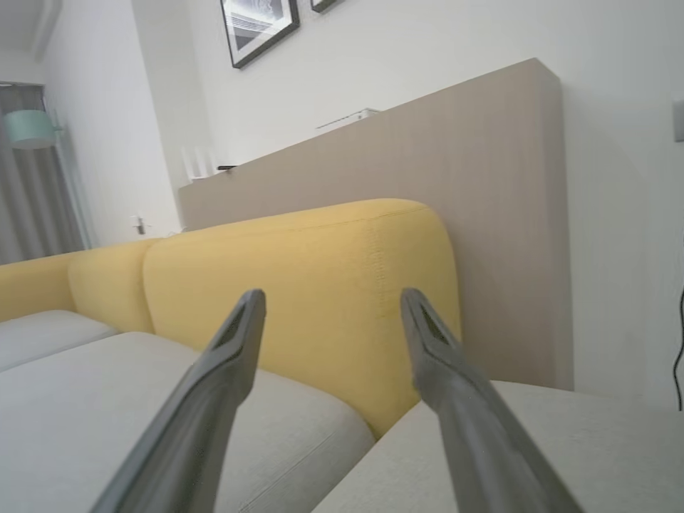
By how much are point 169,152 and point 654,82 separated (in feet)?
5.57

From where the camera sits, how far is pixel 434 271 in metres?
0.69

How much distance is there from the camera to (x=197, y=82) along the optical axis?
172.6 centimetres

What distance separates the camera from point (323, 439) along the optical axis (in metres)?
0.52

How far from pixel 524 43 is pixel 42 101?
11.451ft

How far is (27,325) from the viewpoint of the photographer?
5.119 ft

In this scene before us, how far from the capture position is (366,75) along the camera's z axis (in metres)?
1.17

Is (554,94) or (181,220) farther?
(181,220)

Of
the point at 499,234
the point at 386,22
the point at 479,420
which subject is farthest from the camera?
the point at 386,22

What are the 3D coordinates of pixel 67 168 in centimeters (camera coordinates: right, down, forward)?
(-219.9, -70.9, 268.7)

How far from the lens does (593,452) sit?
0.36 metres

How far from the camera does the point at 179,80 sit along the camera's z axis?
1.65 metres

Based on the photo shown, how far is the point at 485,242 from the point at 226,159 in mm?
1400

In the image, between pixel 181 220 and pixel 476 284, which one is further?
pixel 181 220

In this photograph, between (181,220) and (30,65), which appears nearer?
(181,220)

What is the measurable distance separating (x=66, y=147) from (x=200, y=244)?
245.2 centimetres

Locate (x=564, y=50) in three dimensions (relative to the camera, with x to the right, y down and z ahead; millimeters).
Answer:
(519, -480, 827)

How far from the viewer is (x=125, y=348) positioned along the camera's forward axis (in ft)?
3.32

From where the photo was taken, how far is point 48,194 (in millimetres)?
2704

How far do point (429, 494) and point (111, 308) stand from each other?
1672mm

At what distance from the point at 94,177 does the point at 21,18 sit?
124.7 cm

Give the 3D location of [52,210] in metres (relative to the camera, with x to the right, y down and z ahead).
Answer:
(-2.364, -0.380, 2.719)

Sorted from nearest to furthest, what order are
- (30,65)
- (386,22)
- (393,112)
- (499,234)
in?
(499,234) → (393,112) → (386,22) → (30,65)
